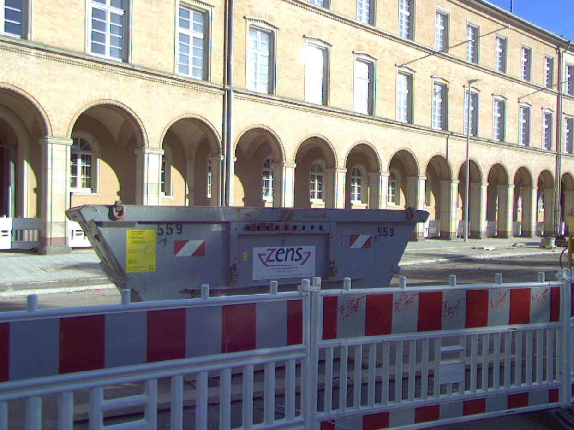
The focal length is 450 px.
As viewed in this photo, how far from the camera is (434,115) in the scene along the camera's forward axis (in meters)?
26.7

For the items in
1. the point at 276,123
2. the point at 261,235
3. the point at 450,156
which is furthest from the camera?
the point at 450,156

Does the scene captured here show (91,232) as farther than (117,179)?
No

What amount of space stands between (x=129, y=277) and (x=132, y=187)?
15353 mm

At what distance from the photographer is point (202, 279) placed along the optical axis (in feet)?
13.2

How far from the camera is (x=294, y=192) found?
23719 mm

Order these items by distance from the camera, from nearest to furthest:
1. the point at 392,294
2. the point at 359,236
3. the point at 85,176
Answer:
the point at 359,236, the point at 392,294, the point at 85,176

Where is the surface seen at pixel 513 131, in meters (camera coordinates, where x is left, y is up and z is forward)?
(-14.89, 5.34, 31.01)

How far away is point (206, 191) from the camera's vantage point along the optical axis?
20629 millimetres

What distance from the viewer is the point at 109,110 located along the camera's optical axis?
54.5ft

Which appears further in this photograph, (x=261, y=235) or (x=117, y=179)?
(x=117, y=179)

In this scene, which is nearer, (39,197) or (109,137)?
(39,197)

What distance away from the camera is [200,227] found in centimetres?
400

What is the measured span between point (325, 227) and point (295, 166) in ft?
62.9

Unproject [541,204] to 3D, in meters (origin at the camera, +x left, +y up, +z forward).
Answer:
(-18.63, 0.72, 34.71)

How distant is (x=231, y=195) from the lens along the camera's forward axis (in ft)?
69.7

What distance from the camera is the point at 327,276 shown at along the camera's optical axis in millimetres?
4652

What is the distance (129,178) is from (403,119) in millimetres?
14460

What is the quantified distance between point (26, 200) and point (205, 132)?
6.81 metres

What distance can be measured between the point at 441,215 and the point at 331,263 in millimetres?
23997

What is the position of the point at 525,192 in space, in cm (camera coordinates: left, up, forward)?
(-1645, 151, 3259)

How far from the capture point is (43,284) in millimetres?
9281

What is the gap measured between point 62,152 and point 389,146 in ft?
51.8
